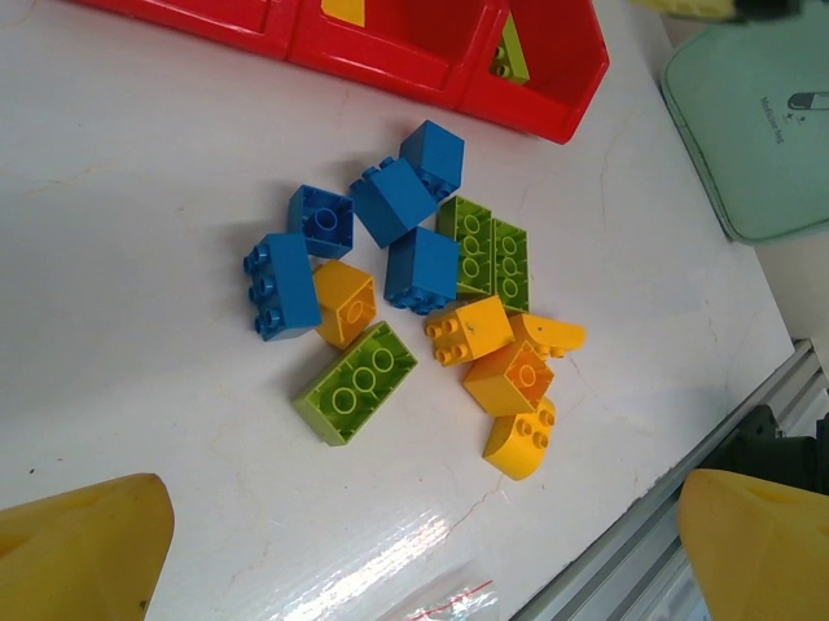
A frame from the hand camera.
> Moving the blue brick at pixel [277, 265] horizontally to reach the lime green brick at pixel [511, 261]: right or left?
right
> With respect to the lime green brick at pixel [511, 261], where is the blue brick at pixel [277, 265] in depth from the camera: closer or farther?
closer
